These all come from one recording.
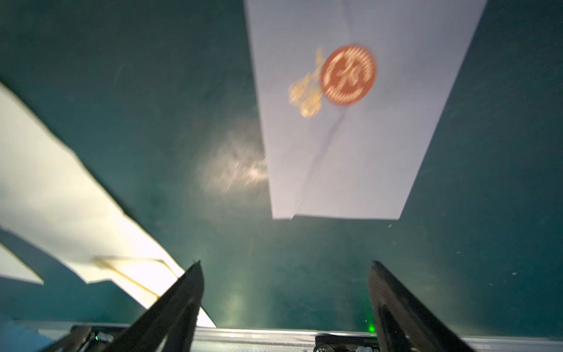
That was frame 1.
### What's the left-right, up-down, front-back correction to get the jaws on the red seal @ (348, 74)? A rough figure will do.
Right 37 millimetres, then up 80 millimetres, then forward 59 millimetres.

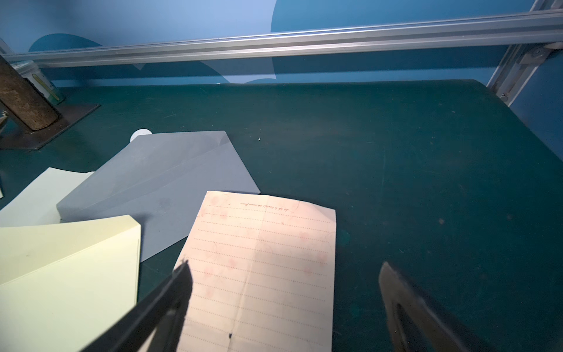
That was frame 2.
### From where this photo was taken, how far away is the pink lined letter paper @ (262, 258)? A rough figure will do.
187 millimetres.

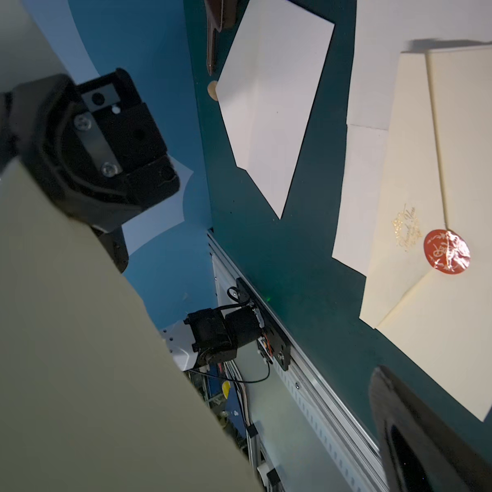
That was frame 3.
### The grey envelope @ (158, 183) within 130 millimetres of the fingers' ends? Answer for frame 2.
No.

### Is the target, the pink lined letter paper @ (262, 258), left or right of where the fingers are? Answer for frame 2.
Left.

